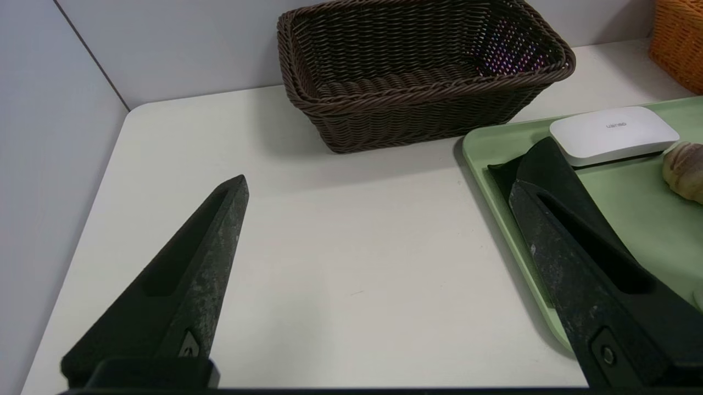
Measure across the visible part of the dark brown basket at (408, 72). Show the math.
Actual size ≈ 29.5 cm
Edge pixels: (284, 84), (567, 45)
Apparent size = sqrt((567 - 284)^2 + (84 - 45)^2) = 286 px
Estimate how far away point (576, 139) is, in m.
0.381
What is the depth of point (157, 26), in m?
0.431
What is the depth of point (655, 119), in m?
0.395
